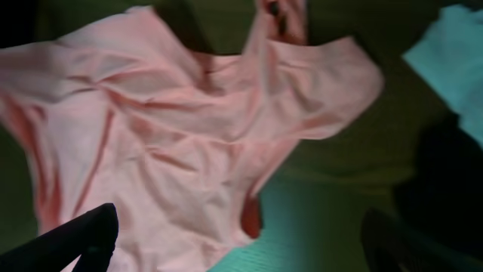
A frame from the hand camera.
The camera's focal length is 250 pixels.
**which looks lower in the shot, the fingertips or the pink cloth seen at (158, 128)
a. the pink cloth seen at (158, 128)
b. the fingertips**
b

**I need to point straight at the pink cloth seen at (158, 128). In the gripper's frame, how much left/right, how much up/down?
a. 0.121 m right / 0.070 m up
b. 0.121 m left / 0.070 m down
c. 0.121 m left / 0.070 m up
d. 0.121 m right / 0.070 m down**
b

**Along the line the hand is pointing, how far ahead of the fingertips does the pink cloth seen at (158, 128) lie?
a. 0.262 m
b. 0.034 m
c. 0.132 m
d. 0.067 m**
a

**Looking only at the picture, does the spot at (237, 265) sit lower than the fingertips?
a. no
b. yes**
b

